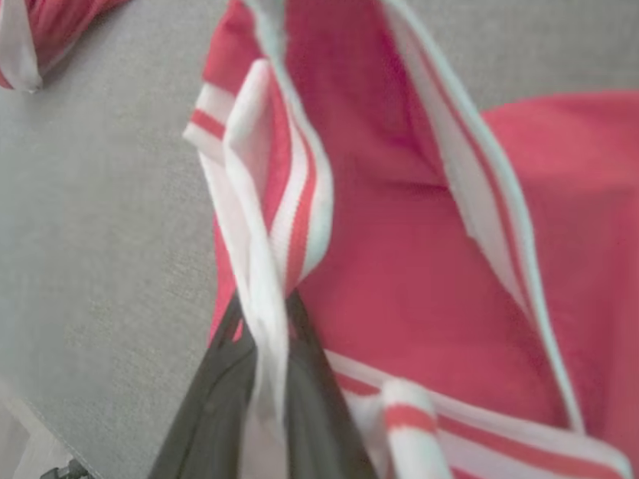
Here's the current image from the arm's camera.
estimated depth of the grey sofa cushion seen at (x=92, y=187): 0.210 metres
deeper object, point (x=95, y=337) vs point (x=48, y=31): Point (x=48, y=31)
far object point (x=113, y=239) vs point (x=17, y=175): Point (x=17, y=175)
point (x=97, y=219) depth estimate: 0.201 metres
